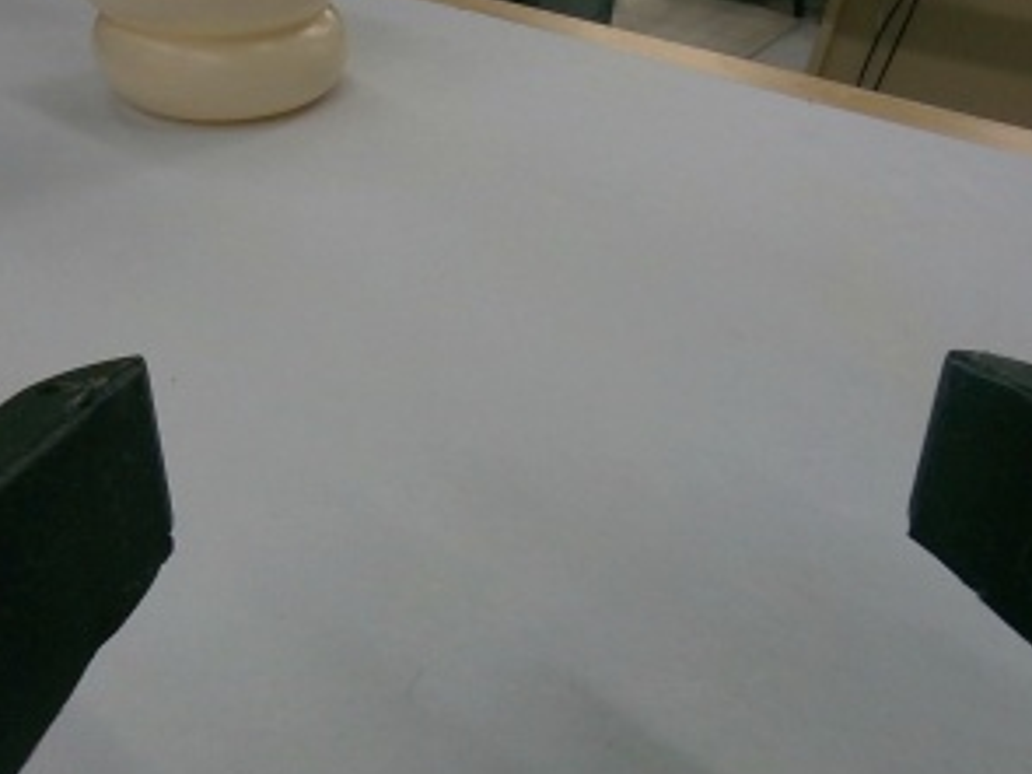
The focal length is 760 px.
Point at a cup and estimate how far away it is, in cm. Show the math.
Position in the image: (215, 36)
Endpoints: (96, 49), (344, 49)
Span in pixels = 344 - 96 = 248 px
True span ~ 9.5 cm
Depth = focal length * true span / span in pixels = 760 * 9.5 / 248 = 29.1 cm
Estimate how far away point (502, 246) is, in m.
0.24
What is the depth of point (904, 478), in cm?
17.6
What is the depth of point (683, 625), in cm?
14.5
